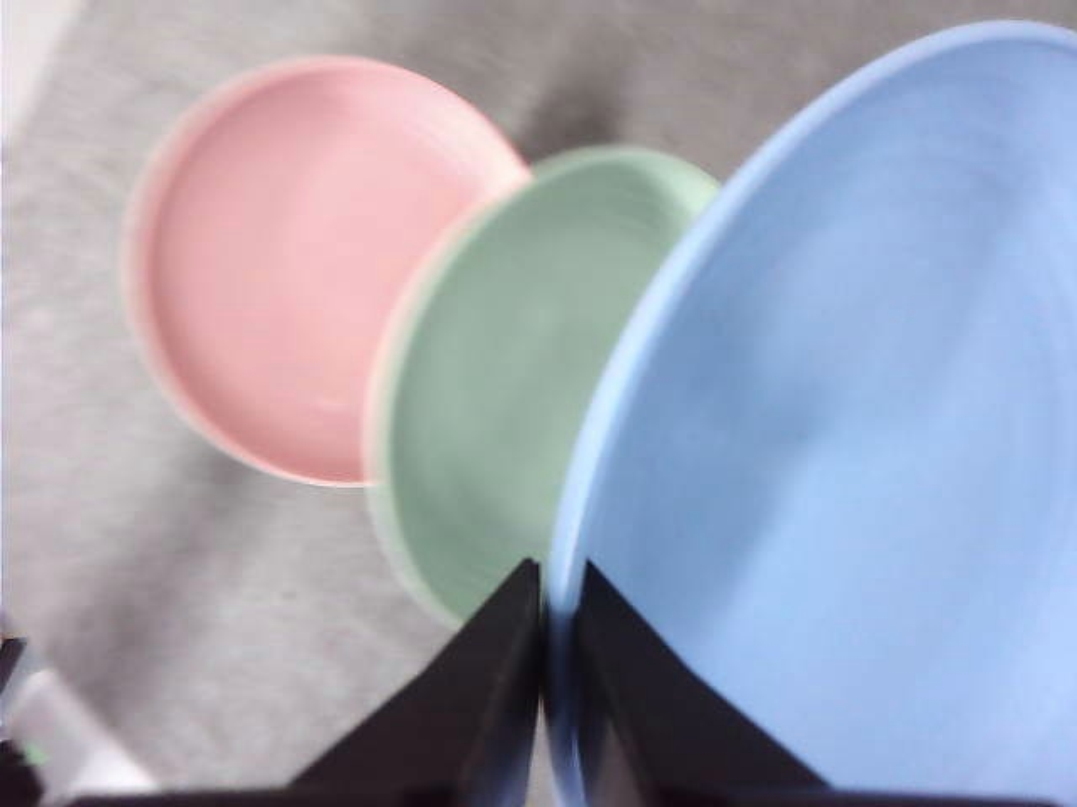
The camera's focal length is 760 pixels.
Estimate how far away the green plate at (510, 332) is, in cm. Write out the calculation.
Actual span ~ 17.0 cm
Edges: (406, 581), (608, 147)
Apparent span = sqrt((608 - 406)**2 + (581 - 147)**2) = 479 px
Depth = focal length * actual span / apparent span = 760 * 17.0 / 479 = 27.0 cm
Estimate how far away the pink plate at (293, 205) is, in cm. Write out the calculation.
Actual span ~ 18.4 cm
Edges: (200, 431), (393, 67)
Apparent span = sqrt((393 - 200)**2 + (431 - 67)**2) = 412 px
Depth = focal length * actual span / apparent span = 760 * 18.4 / 412 = 33.9 cm
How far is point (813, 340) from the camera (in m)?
0.150
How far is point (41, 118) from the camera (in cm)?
65.1
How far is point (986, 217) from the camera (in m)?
0.159
